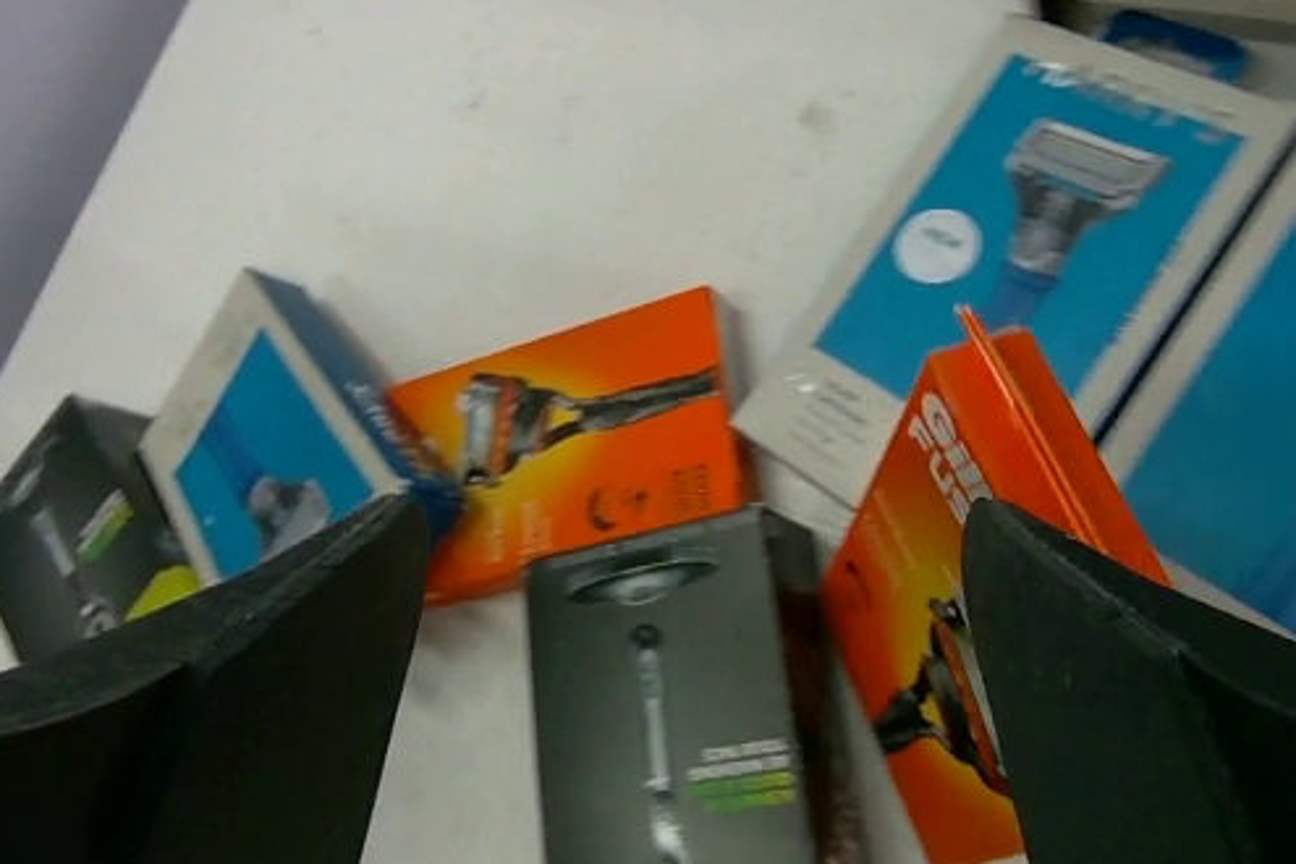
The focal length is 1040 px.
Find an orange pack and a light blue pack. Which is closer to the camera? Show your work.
Orange pack: pixel (988, 428), depth ≈ 20.5 cm
Light blue pack: pixel (1085, 174), depth ≈ 35.4 cm
Comparison: 20.5 < 35.4
Closer: orange pack
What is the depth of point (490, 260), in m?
0.504
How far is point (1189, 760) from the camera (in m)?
0.079
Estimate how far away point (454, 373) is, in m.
0.460
